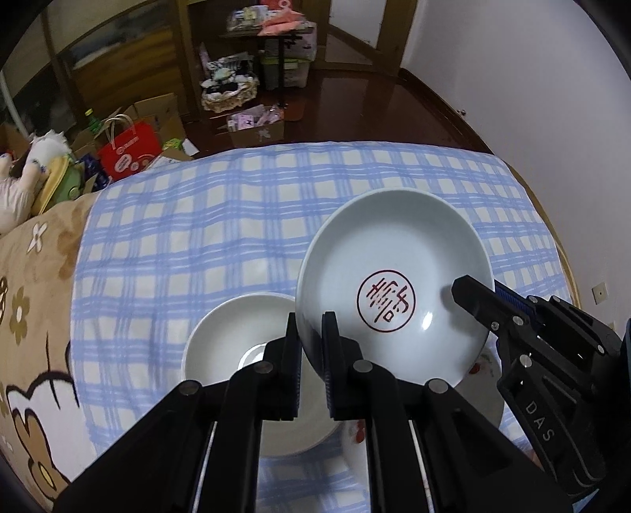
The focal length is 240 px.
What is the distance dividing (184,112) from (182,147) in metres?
0.368

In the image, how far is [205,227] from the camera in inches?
11.03

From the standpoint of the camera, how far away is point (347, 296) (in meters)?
0.143

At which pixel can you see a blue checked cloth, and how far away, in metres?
(236, 220), 0.279 metres

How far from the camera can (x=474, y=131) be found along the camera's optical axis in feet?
3.613

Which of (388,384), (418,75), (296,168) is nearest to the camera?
(388,384)

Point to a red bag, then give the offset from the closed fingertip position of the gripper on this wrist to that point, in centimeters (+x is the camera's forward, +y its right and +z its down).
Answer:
[128,150], offset (48.8, -65.2, -41.5)

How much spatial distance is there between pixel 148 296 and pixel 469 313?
315 millimetres

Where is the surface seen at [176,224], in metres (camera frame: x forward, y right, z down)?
(0.282, -0.179, -0.043)

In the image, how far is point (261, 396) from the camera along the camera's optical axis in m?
0.068

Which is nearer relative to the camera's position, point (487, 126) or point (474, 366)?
point (474, 366)

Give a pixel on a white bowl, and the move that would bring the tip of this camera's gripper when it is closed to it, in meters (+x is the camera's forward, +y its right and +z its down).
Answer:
(233, 339), offset (0.073, -0.071, 0.039)

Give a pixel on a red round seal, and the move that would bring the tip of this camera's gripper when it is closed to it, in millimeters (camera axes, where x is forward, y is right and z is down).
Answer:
(394, 287), offset (19, 53, -15)

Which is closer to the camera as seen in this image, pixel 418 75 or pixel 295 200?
pixel 295 200

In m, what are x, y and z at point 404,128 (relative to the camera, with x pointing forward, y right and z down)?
(1.179, 0.526, -0.735)

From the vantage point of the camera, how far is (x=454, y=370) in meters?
0.118

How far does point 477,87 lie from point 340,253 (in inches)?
63.56

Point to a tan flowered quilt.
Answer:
(35, 315)

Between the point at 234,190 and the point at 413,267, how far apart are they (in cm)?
24.4

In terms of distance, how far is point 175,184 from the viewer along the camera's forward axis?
12.23 inches

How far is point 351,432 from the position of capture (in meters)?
0.173

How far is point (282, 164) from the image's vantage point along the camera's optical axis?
328 millimetres
